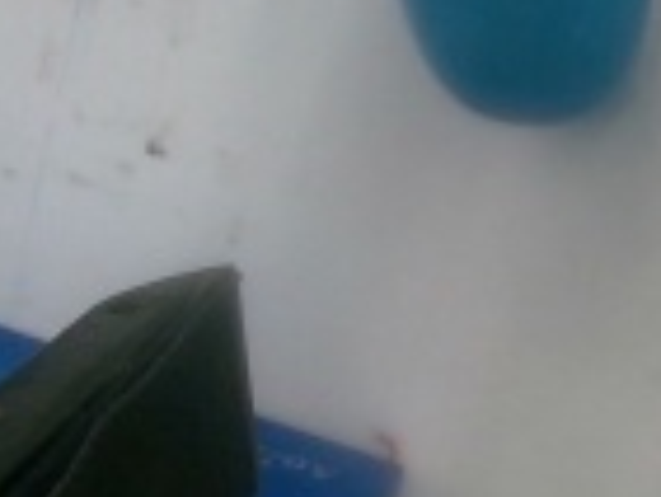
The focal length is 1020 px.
<question>What depth would a depth sensor at the camera report for point <574, 157> (cm)? Round it. Tell me briefly.</question>
<answer>It's about 35 cm away.</answer>
<question>What is the distance between the camera and point <264, 377> (cm)? Round it. Tell me briefly.</question>
<answer>It's 39 cm away.</answer>
<question>Determine whether point <278, 335> is positioned at a distance of less than 23 cm from the camera. Answer yes or no.</question>
<answer>no</answer>
<question>Depth to point <405, 203>, please. Measure in cm. Round it. Tell me briefly.</question>
<answer>Around 37 cm.</answer>
<question>In this picture, how far from the camera is point <283, 489> (cm)? Round it. Tell me briefly.</question>
<answer>Depth: 35 cm.</answer>
<question>I want to know how far point <644, 114> is from the camera. Measure in cm. Round it. Tell me briefly.</question>
<answer>Depth: 34 cm.</answer>
